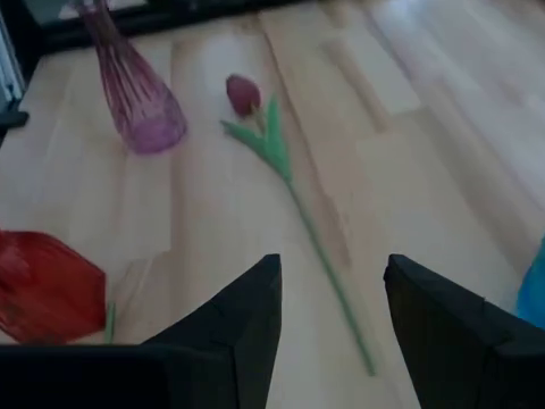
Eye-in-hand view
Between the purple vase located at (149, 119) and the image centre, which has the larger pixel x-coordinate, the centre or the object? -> the centre
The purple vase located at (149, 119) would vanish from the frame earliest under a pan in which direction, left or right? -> right
